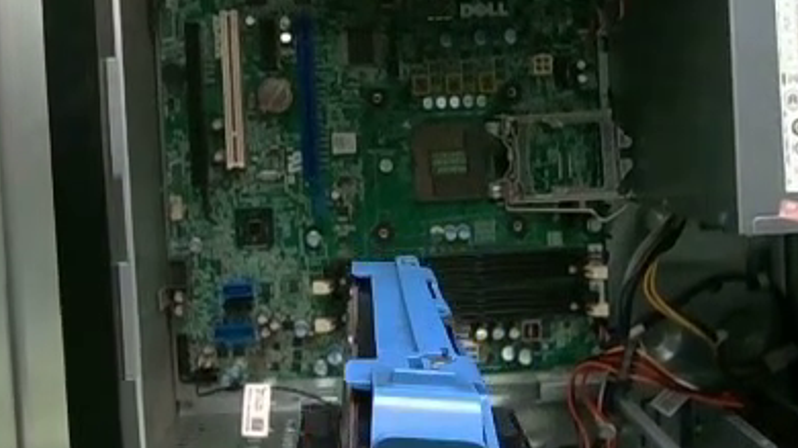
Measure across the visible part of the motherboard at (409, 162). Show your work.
Physical span ≈ 24.5 cm
Endpoints: (167, 170), (616, 157)
Apparent span = √((616 - 167)² + (170 - 157)²) = 449 px
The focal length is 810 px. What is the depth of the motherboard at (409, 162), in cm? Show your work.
Depth = focal length · physical span / apparent span = 810 · 24.5 / 449 = 44.2 cm
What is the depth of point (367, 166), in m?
0.451
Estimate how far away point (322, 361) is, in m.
0.452
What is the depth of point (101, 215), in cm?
29.5
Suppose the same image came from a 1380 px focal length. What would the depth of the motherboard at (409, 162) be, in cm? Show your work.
Depth = focal length · physical span / apparent span = 1380 · 24.5 / 449 = 75.3 cm
